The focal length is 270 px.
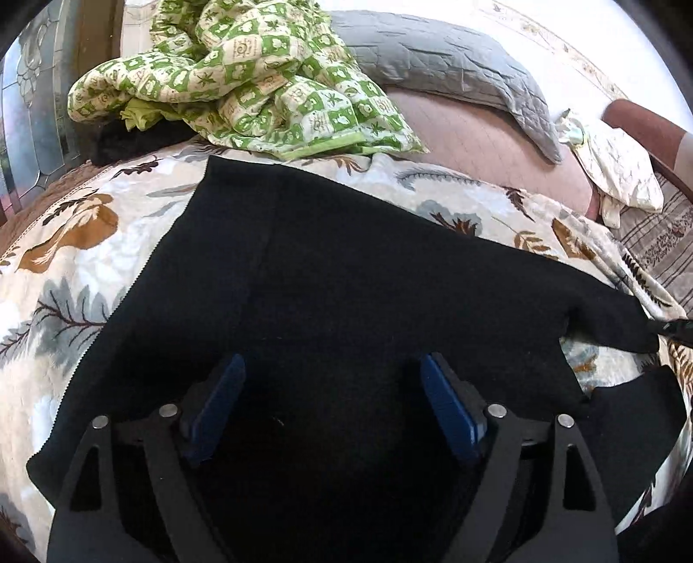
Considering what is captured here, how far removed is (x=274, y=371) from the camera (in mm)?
111

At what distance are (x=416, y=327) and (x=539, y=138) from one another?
1.947 feet

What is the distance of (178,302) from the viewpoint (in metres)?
0.114

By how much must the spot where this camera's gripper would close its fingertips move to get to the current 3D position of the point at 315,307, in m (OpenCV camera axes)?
(-0.008, -0.023, 0.002)

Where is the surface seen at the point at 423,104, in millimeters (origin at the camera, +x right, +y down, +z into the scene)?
(187, -368, 435)

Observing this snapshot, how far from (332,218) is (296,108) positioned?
0.270 metres

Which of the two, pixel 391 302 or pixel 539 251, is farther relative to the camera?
pixel 539 251

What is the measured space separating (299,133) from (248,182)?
0.206 metres

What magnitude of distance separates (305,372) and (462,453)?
0.074 meters

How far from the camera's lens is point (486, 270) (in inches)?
6.72

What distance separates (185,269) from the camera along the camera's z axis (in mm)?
125

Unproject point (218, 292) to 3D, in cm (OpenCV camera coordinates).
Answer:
(-5.7, 0.4, 12.5)

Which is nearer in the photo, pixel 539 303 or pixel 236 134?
pixel 539 303

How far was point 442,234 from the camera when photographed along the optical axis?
0.608ft

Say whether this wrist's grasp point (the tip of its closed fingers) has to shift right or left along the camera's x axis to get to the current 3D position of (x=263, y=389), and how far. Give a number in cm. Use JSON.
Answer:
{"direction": "left", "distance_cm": 3.0}

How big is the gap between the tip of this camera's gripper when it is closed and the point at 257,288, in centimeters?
5.0

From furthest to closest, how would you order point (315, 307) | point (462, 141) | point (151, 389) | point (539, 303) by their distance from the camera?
point (462, 141) → point (539, 303) → point (315, 307) → point (151, 389)

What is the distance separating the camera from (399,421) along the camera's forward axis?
10.3cm

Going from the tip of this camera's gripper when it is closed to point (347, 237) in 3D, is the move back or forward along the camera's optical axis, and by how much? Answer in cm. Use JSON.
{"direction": "forward", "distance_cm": 3.2}

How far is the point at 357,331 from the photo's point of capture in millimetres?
128

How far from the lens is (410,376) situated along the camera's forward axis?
0.117 metres

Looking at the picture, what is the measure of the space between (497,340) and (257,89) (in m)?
0.427

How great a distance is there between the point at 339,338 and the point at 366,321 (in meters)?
0.017

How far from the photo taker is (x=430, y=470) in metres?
0.087

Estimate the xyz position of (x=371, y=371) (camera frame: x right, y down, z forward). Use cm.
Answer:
(1.8, 4.0, 11.7)

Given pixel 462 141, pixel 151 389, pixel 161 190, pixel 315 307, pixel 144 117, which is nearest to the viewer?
pixel 151 389

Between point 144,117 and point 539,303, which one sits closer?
point 539,303
